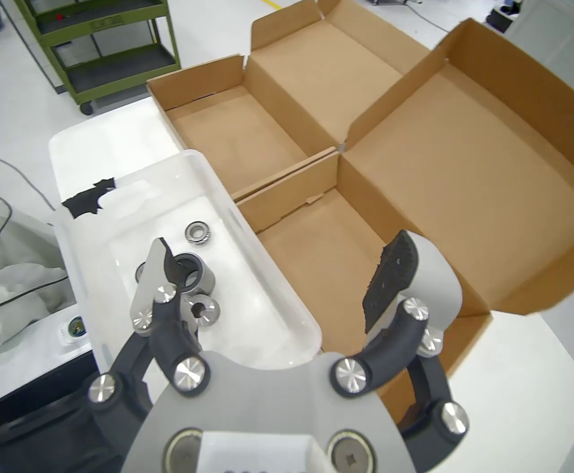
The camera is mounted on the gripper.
Looking through the camera, the spot at pixel <58, 49> is about 43.0 inches away.
The distance between the lens and the spot at pixel <97, 23> is 36.1 inches.
Going straight from the dark sleeve at <193, 273> to the spot at pixel <173, 219> covers 5.0 inches.
